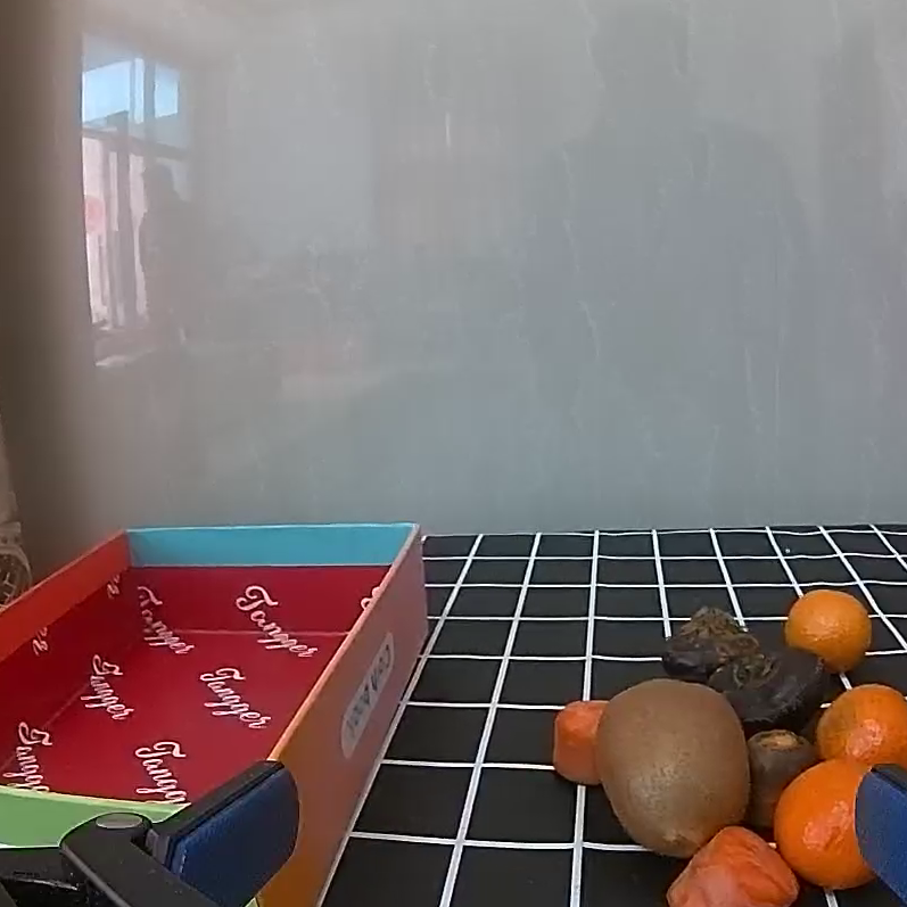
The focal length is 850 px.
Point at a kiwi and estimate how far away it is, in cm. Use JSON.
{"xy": [671, 764], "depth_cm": 25.1}
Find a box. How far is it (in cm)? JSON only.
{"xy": [172, 661], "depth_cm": 39.5}
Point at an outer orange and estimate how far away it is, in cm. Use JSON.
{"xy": [817, 841], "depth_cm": 23.4}
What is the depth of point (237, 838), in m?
0.107
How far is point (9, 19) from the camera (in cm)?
49.4
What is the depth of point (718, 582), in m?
0.496
